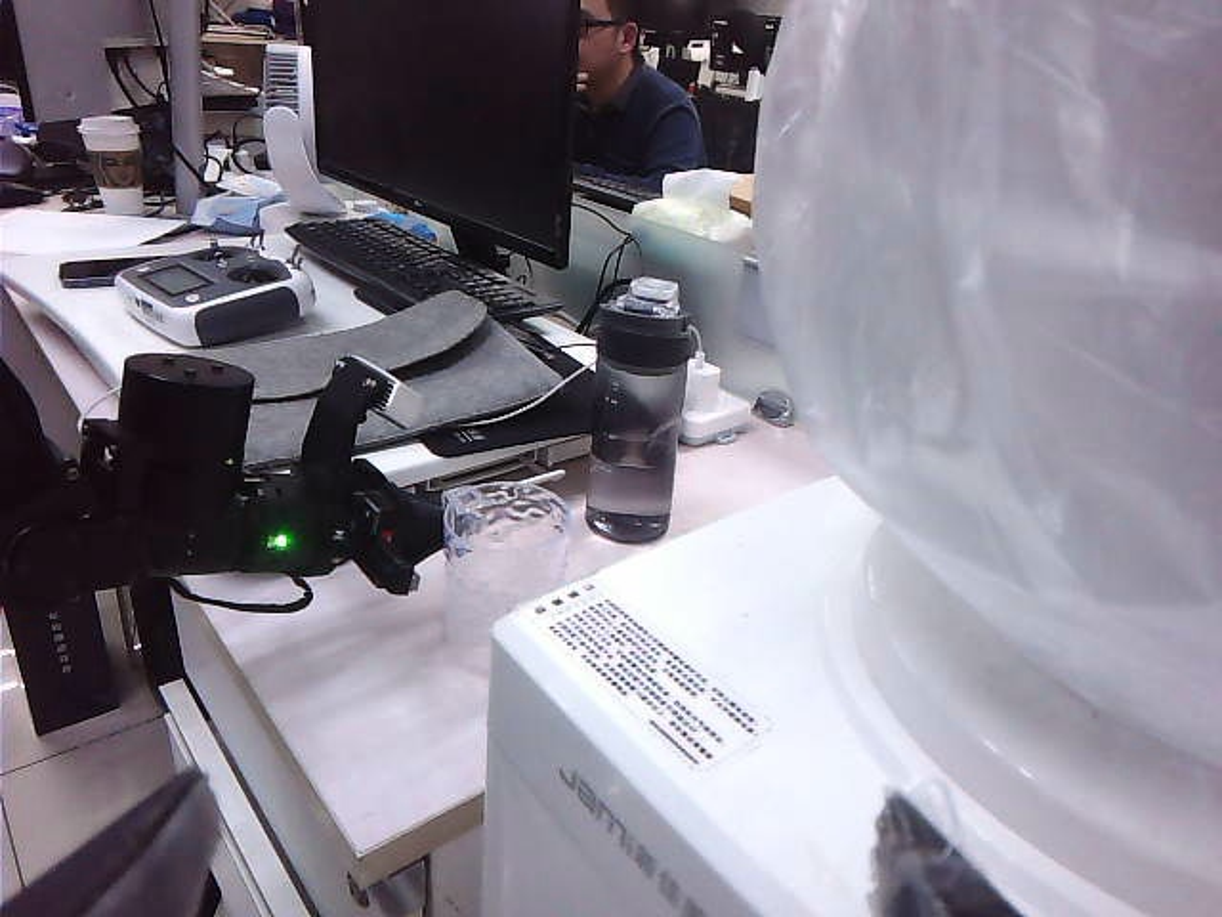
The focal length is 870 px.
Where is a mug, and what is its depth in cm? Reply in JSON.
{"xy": [501, 554], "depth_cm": 50.7}
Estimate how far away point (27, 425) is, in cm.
42.1
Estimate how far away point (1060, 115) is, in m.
0.13
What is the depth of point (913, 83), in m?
0.15
